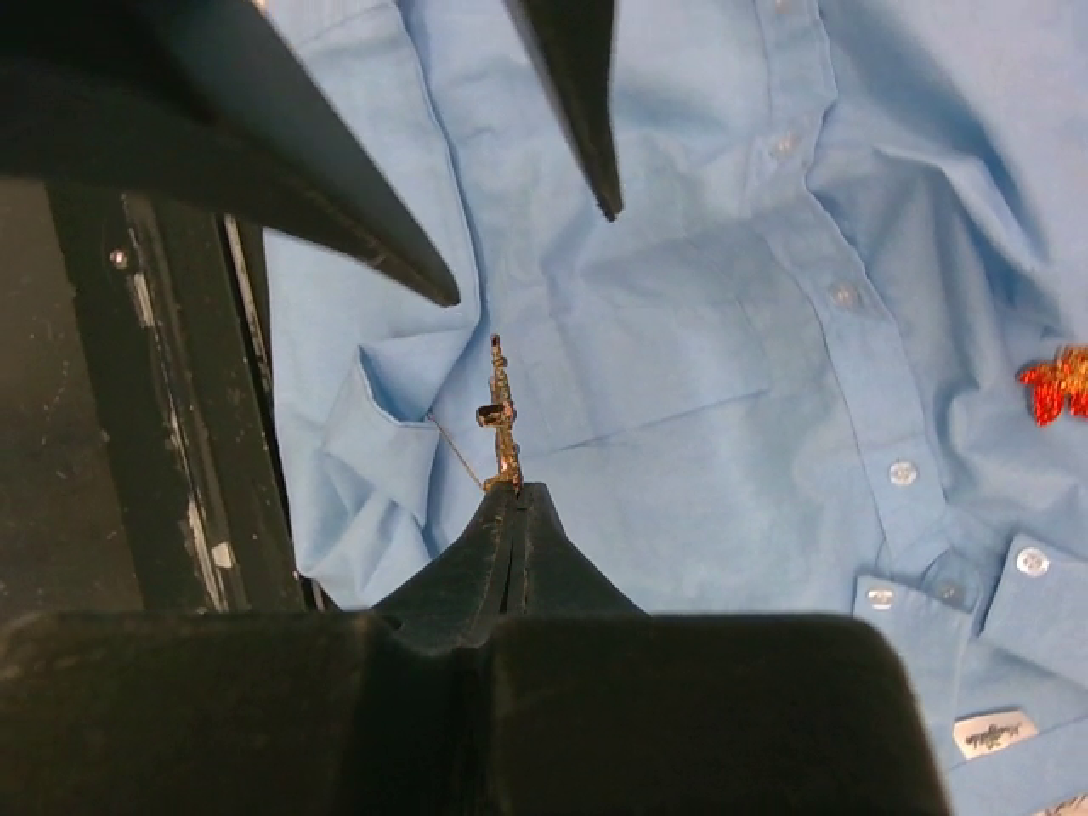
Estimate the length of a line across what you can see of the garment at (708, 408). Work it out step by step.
Actual size ≈ 39.6 cm
Edge pixels: (276, 408), (1027, 408)
Apparent size = 1027 - 276 = 751 px
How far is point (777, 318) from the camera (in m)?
0.303
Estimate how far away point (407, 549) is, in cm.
35.9
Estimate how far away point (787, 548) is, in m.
0.318
